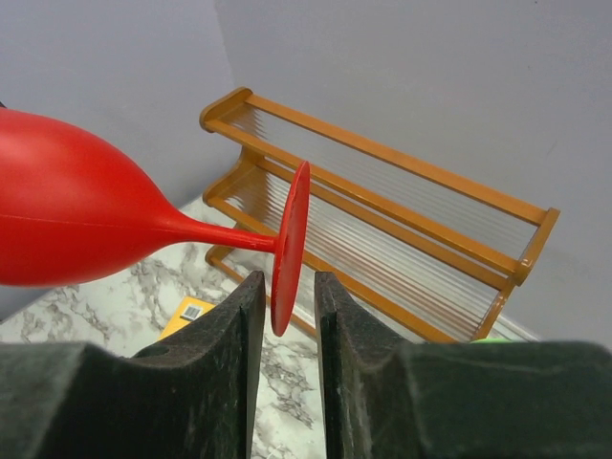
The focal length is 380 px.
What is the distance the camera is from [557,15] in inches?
14.63

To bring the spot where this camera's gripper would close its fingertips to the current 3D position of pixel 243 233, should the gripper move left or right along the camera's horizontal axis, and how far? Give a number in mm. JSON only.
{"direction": "left", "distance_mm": 21}

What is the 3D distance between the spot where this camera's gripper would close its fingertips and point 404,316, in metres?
0.382

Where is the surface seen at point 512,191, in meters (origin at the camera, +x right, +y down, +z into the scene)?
(0.283, -0.055, 0.517)

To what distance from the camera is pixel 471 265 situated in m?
0.539

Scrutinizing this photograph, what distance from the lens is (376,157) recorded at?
514 millimetres

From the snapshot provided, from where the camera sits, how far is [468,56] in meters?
0.457

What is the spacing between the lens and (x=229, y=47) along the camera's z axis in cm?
79.5

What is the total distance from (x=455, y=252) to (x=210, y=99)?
0.618m

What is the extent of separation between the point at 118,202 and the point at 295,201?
0.243 ft

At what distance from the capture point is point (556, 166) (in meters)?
0.456

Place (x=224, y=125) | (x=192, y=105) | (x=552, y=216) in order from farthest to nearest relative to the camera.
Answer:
1. (x=192, y=105)
2. (x=224, y=125)
3. (x=552, y=216)

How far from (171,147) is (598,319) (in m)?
0.838

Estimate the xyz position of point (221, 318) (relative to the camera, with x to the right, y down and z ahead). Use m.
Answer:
(-0.022, 0.022, 0.095)

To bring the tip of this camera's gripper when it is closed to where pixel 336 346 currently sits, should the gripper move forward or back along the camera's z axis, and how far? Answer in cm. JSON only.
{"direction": "back", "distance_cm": 7.2}

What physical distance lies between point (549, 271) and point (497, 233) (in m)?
0.156

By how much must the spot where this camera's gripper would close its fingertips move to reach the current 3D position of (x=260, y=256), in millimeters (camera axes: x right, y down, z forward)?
(-90, 34, 625)

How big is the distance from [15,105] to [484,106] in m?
0.700

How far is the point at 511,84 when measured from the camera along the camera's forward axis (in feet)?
1.443

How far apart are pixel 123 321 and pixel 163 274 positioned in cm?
11.4

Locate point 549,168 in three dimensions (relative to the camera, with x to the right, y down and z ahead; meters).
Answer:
(0.300, -0.078, 0.463)

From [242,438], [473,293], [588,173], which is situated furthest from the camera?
[473,293]

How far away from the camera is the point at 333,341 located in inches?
3.16

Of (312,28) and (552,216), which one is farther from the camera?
(312,28)

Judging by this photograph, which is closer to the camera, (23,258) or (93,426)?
(93,426)

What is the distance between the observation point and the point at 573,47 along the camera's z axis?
1.238 feet

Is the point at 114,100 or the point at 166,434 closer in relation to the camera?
the point at 166,434
